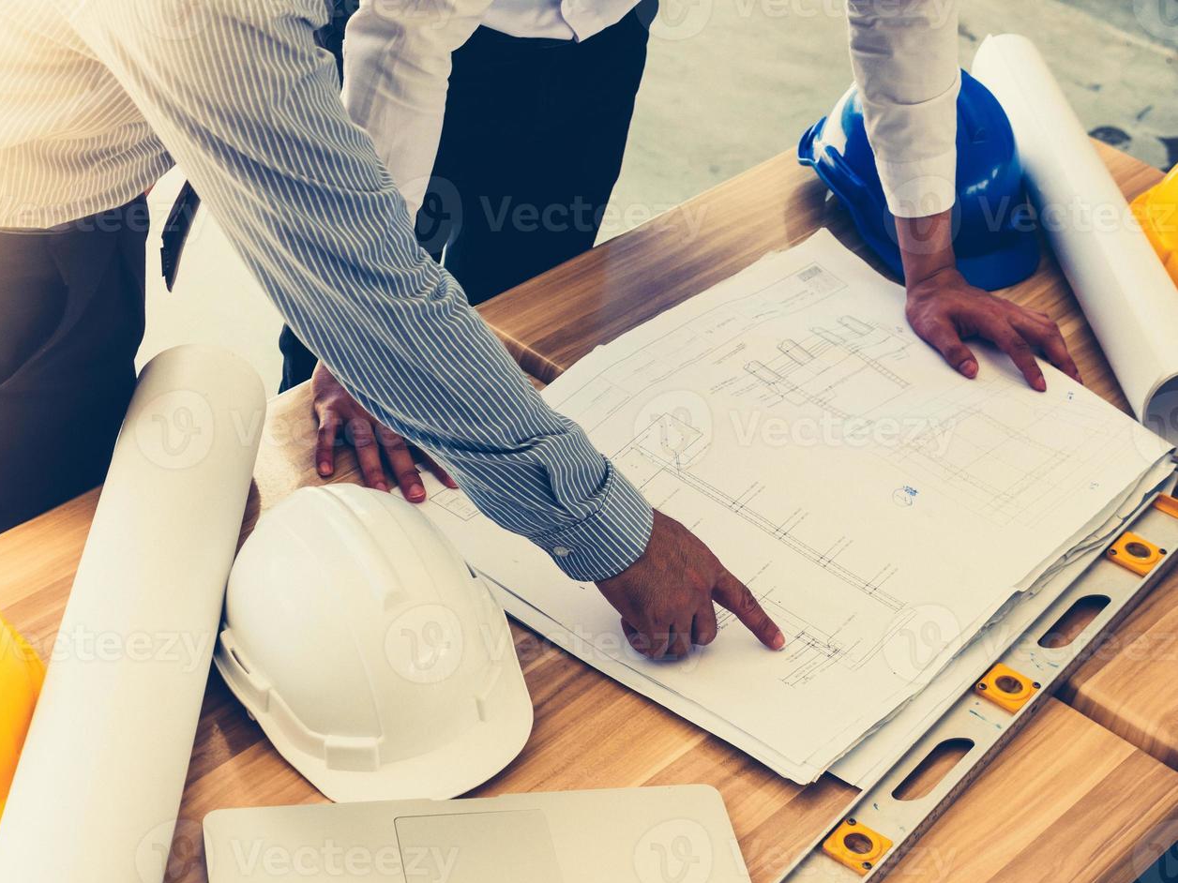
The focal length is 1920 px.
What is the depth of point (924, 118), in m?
1.84
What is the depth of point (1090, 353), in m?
1.85
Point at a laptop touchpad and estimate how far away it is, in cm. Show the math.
Position in the image: (477, 854)
Opposite edges: (400, 853), (555, 856)
Size in pixels = √((555 − 400)² + (856 − 853)²) = 155 px
Real size ≈ 11.0 cm
Depth = focal length × real size ÷ size in pixels = 1920 × 11.0 ÷ 155 = 136.3 cm
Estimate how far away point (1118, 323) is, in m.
1.83
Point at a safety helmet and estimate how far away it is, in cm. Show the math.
Position in the image: (370, 651)
Opposite edges: (263, 516), (480, 783)
Size in pixels = √((480 − 263)² + (783 − 516)²) = 344 px
Real size ≈ 25.4 cm
Depth = focal length × real size ÷ size in pixels = 1920 × 25.4 ÷ 344 = 141.8 cm
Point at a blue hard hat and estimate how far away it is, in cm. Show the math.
Position in the image: (978, 189)
Opposite edges: (807, 131), (1036, 231)
Size in pixels = √((1036 − 807)² + (231 − 131)²) = 250 px
Real size ≈ 25.4 cm
Depth = focal length × real size ÷ size in pixels = 1920 × 25.4 ÷ 250 = 195.1 cm
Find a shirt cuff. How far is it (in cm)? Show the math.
Position in the image: (603, 533)
Opposite edges: (564, 571), (643, 498)
Size in pixels = √((643 − 564)² + (571 − 498)²) = 108 px
Real size ≈ 8.4 cm
Depth = focal length × real size ÷ size in pixels = 1920 × 8.4 ÷ 108 = 149.3 cm
